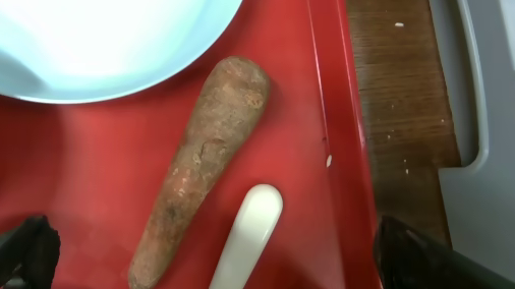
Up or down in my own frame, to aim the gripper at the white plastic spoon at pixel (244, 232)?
down
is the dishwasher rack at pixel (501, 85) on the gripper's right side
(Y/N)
Y
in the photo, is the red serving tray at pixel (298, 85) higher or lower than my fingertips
higher
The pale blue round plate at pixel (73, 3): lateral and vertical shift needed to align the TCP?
7.4 cm left, 5.0 cm up
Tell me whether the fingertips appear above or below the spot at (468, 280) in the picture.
above
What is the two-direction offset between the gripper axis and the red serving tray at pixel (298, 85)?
4.9 cm right, 0.3 cm up
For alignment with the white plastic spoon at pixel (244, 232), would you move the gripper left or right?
right
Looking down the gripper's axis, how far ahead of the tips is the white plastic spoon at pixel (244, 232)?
about 5.8 cm
